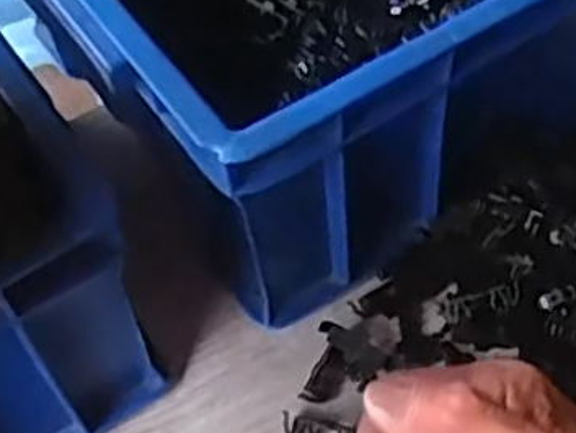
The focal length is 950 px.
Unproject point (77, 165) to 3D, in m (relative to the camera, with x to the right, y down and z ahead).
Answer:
(-0.072, -0.017, 0.336)

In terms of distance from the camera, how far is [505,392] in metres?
0.31

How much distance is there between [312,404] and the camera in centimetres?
39.8

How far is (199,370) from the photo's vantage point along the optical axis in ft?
1.37

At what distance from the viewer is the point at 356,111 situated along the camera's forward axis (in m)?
0.34

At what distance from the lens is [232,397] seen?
1.335 feet

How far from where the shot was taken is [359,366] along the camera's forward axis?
15.83 inches

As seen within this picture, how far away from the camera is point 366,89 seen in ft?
1.11

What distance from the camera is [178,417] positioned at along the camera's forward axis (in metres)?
0.40

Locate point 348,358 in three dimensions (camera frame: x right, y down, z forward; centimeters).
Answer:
(2.6, 6.1, 40.1)

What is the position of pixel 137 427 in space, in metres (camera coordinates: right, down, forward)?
(-0.064, 0.090, 0.401)

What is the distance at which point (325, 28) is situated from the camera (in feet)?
1.50
